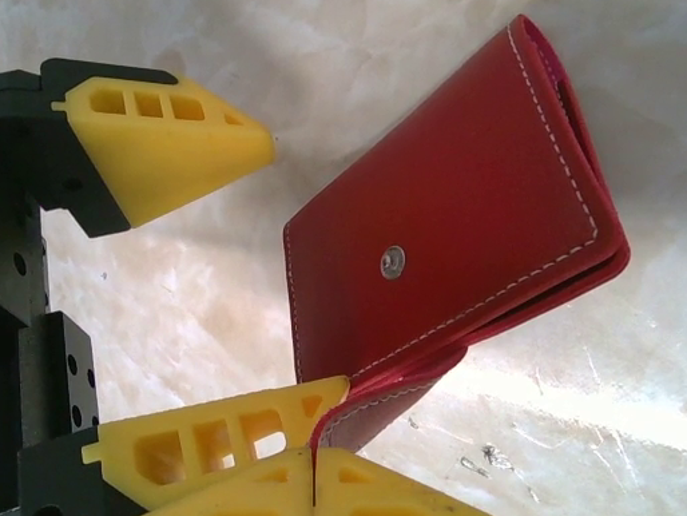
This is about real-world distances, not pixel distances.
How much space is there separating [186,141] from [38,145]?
42 mm

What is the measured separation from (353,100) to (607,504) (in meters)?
0.15

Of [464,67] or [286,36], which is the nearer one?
[464,67]

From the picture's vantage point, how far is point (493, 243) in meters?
0.12

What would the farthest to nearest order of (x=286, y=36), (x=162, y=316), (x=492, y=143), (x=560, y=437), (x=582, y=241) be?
(x=162, y=316)
(x=286, y=36)
(x=560, y=437)
(x=492, y=143)
(x=582, y=241)

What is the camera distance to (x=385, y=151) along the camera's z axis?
0.15m

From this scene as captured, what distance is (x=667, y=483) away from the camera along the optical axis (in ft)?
0.47

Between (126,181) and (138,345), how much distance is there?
0.529 ft

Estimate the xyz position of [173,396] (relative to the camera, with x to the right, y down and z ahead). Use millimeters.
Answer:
(-96, 78, 289)

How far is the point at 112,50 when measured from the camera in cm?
26.1

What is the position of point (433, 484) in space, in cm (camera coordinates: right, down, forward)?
(3.3, 8.3, 19.1)

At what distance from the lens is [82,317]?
0.34m

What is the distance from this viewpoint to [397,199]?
144 mm

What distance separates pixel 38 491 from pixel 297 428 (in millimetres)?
55

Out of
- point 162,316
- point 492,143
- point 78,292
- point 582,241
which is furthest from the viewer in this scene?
point 78,292

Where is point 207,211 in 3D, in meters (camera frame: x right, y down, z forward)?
(-0.063, -0.021, 0.240)

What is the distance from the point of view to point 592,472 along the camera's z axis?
15.6cm

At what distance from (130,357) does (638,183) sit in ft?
0.92

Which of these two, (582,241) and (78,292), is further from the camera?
(78,292)

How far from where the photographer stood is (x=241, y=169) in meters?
0.18

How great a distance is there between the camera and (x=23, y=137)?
143 millimetres

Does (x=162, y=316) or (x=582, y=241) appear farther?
(x=162, y=316)

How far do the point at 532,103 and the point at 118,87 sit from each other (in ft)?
0.38
